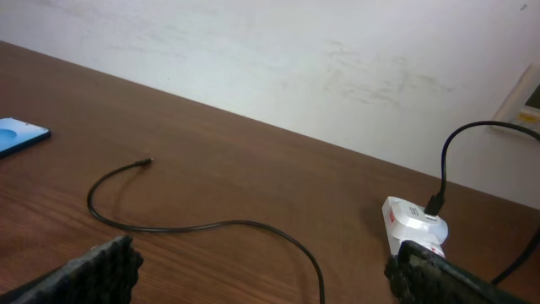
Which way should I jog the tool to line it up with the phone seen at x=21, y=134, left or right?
left
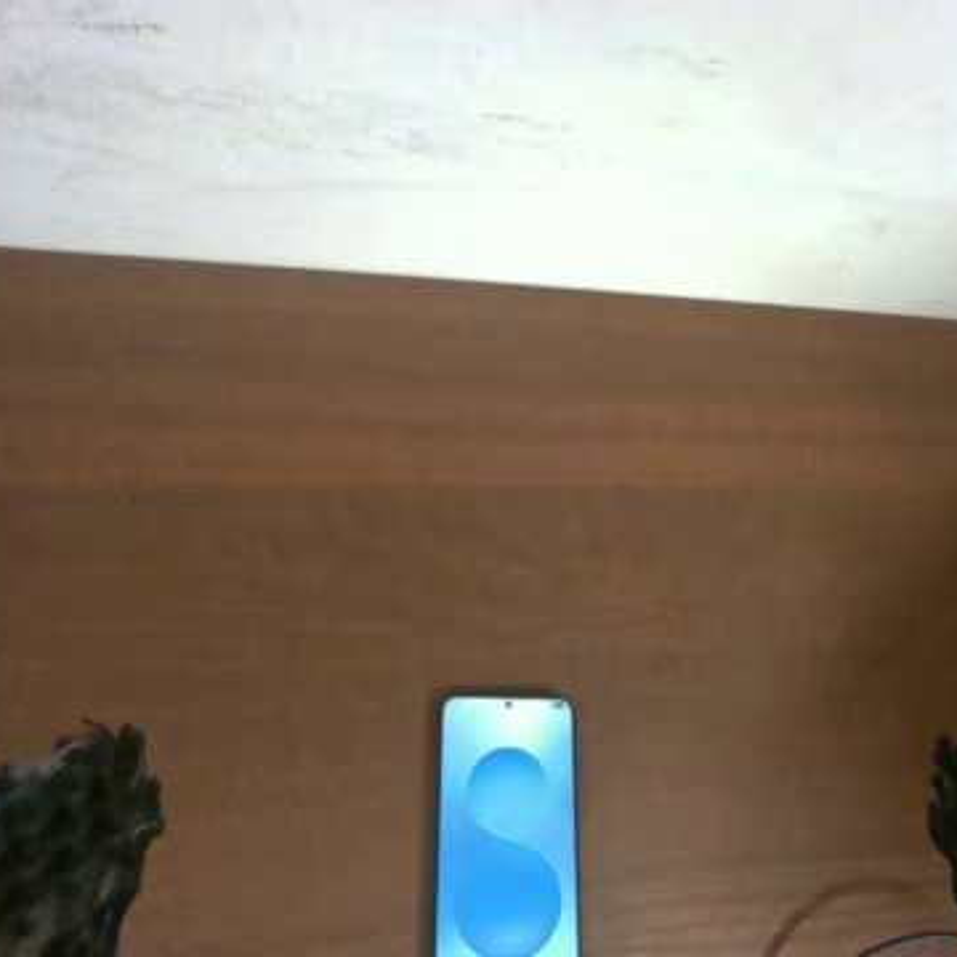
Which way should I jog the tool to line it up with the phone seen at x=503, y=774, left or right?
left
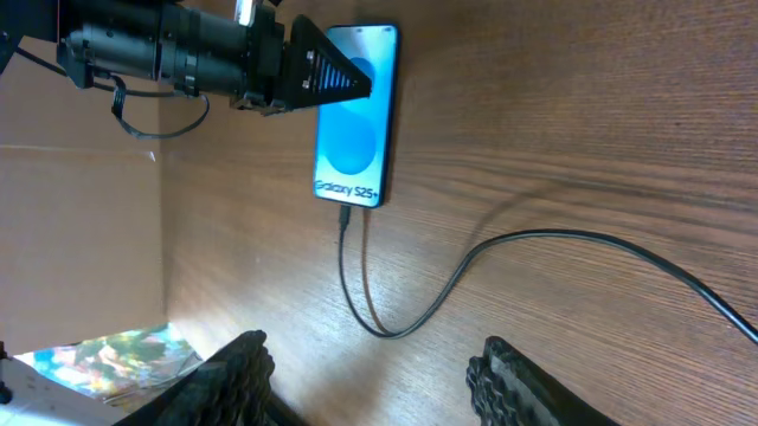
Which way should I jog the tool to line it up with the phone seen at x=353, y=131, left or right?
left
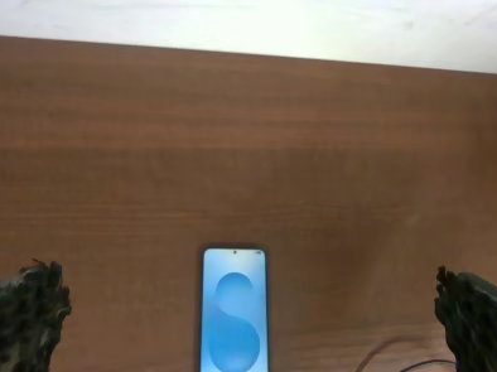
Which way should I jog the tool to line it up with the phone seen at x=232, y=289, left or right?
left
